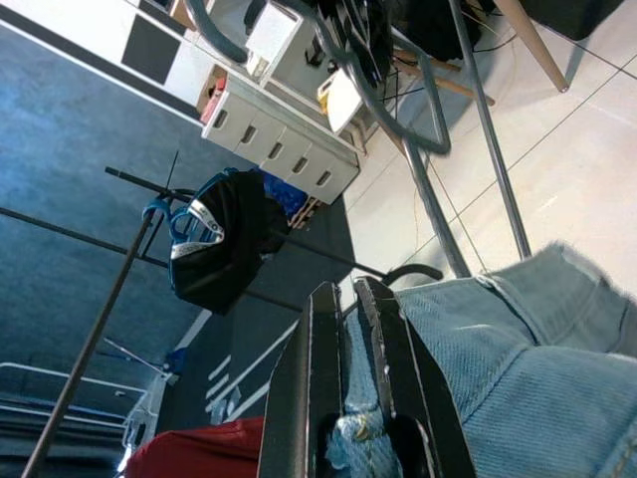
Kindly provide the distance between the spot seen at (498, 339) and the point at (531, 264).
8.8 cm.
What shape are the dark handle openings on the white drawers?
Small and roughly rectangular
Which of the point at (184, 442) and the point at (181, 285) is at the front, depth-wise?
The point at (184, 442).
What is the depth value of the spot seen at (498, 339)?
12.1 cm.
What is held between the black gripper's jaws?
Part of a light blue denim item is between the jaws.
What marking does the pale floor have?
Thin straight tile lines
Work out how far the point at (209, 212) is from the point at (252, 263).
16.4 cm.
